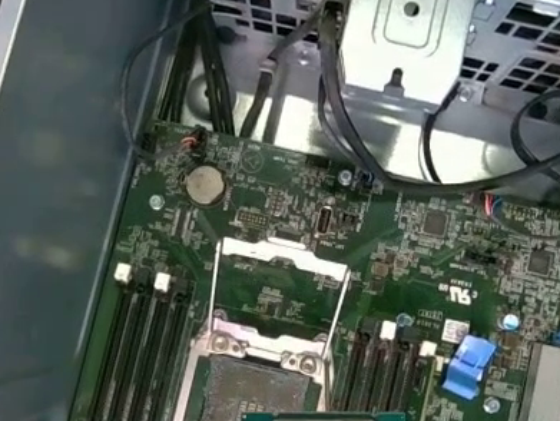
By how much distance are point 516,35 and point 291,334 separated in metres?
0.179

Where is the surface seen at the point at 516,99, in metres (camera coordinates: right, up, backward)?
(0.134, 0.063, -0.325)

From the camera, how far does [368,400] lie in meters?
0.281

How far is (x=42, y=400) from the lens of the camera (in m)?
0.255

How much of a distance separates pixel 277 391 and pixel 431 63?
0.562 feet

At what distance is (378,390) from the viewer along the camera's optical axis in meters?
0.281

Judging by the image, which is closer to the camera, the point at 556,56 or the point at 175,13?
the point at 556,56

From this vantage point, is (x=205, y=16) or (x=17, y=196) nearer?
(x=17, y=196)

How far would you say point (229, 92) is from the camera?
331 mm

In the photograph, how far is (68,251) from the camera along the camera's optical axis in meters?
0.250

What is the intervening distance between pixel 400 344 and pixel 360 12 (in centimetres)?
15.6

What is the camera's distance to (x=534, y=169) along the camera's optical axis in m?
0.284

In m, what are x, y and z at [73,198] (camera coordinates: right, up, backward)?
(-0.087, 0.005, -0.241)

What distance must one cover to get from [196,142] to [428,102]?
12.2cm

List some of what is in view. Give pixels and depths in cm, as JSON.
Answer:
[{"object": "cpu cover", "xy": [277, 248], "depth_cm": 29.8}]

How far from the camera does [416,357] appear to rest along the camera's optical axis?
280 millimetres

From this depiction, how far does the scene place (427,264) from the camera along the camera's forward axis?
0.972 feet
